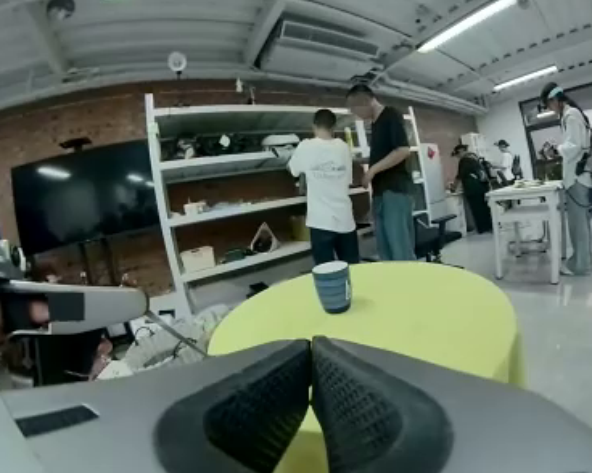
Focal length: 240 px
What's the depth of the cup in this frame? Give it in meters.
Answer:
0.61 metres
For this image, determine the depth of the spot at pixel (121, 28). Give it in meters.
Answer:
2.02 metres
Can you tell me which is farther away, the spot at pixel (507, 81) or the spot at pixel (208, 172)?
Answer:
the spot at pixel (507, 81)
